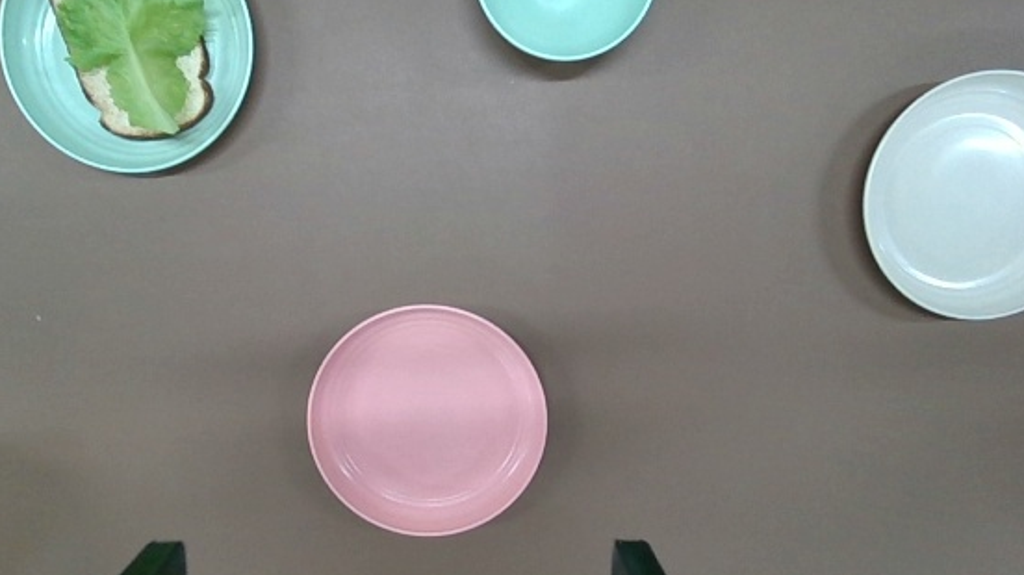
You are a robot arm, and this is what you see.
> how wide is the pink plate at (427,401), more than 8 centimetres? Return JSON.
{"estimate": true}
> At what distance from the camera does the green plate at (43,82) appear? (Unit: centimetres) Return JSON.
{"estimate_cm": 57.1}
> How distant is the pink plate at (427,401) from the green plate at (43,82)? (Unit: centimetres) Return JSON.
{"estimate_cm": 40.4}
